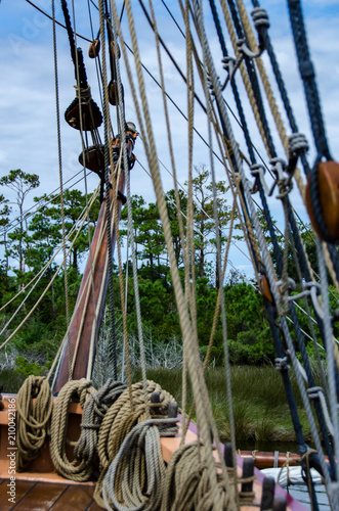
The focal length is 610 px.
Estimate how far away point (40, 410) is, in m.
3.490
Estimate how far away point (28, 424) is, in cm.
343.6
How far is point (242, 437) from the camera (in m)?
6.822
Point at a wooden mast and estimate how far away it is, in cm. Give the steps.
Location: (99, 284)
Edges: (58, 390), (132, 123)
Span in pixels = √((132 - 58)² + (390 - 123)²) = 277 px
Physical span ≈ 202.4 cm
Distance = focal length × physical span / span in pixels = 610 × 202.4 / 277 = 445.7 cm
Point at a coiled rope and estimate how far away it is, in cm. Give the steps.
Location: (61, 430)
Edges: (68, 477), (70, 381)
Span in pixels = √((70 - 68)² + (477 - 381)²) = 96 px
Physical span ≈ 54.3 cm
Distance = focal length × physical span / span in pixels = 610 × 54.3 / 96 = 345.0 cm
